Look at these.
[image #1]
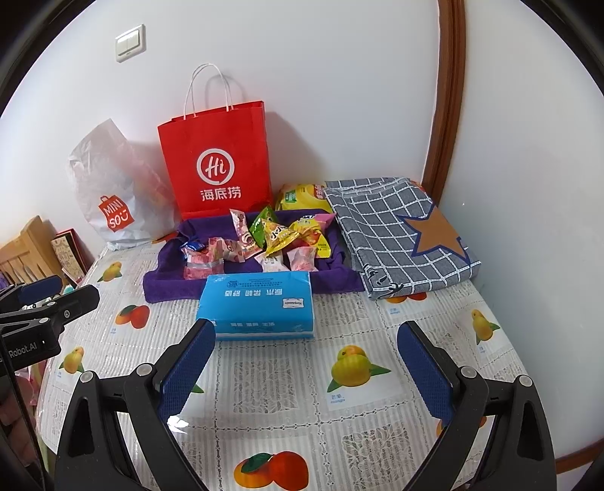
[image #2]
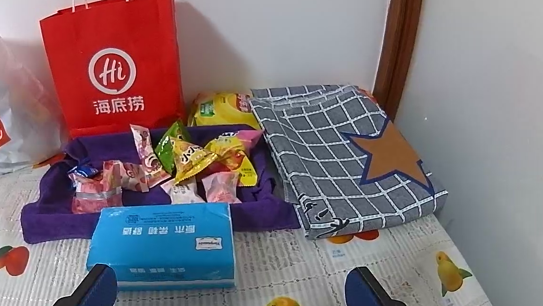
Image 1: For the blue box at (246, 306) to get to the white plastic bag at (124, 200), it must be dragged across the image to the left.
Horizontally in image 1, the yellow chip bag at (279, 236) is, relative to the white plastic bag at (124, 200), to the right.
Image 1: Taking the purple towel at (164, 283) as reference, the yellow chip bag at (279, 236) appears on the right side in the photo.
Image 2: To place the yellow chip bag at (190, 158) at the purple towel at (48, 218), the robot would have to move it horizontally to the left in the image.
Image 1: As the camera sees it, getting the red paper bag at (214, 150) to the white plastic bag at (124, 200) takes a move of 22.3 centimetres left, 8.7 centimetres down and 1.6 centimetres back.
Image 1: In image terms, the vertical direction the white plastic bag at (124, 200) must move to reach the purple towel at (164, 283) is down.
